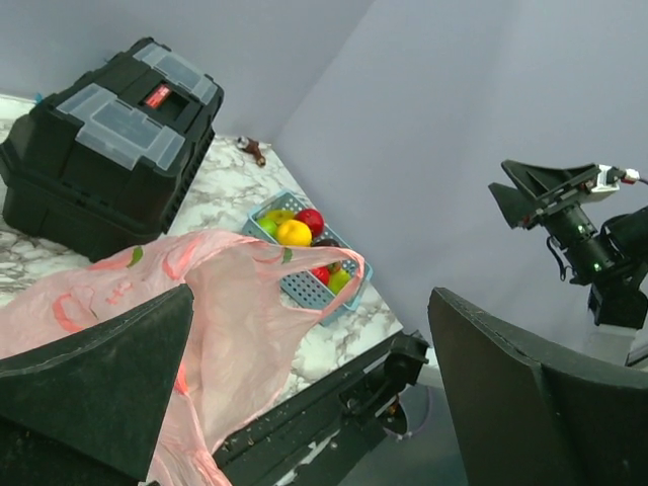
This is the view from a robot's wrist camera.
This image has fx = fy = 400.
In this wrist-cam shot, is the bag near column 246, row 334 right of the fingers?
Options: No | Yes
No
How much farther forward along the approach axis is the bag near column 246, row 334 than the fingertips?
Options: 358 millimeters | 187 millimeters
187 millimeters
